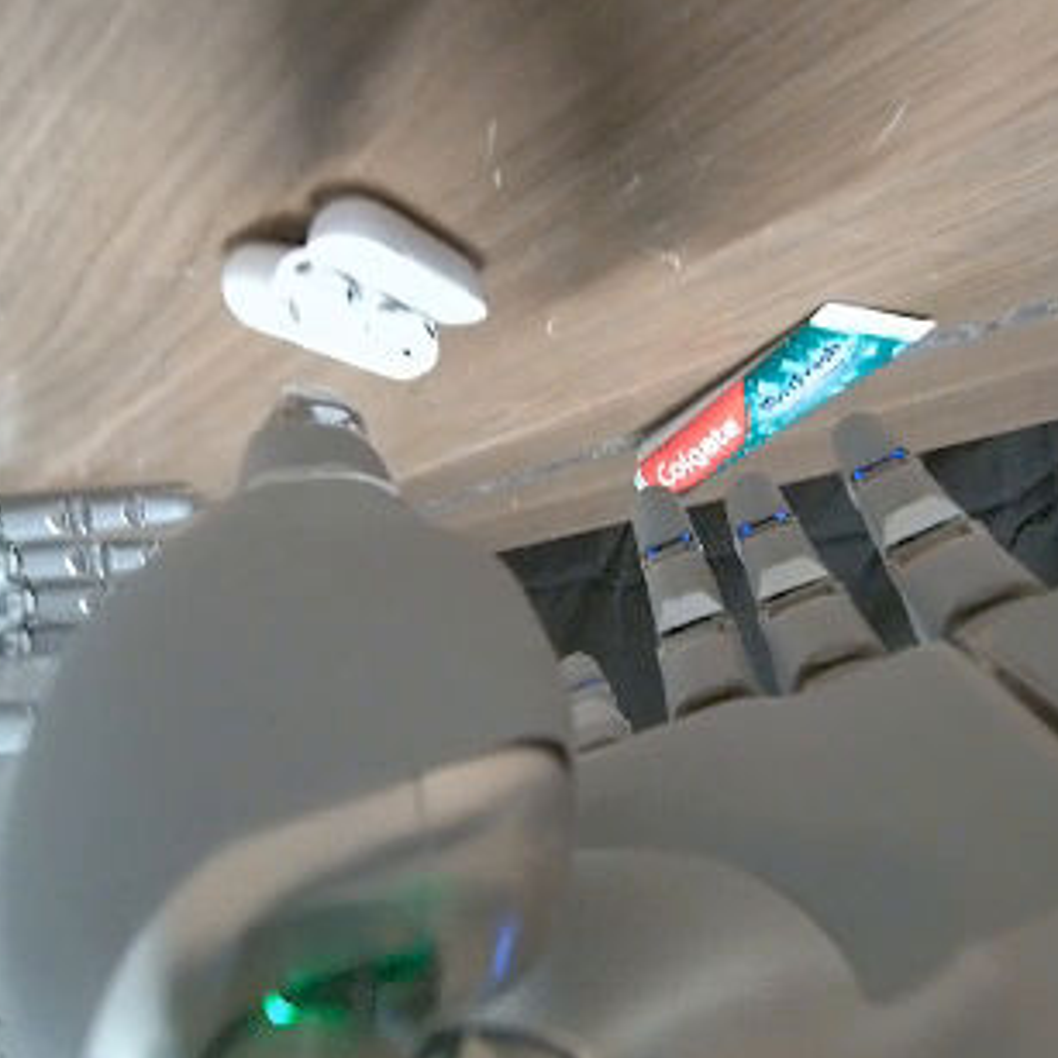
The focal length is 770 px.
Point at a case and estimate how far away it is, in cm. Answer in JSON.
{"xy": [353, 287], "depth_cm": 20.4}
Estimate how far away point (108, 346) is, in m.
0.25
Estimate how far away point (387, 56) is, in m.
0.15
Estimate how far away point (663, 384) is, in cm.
35.5
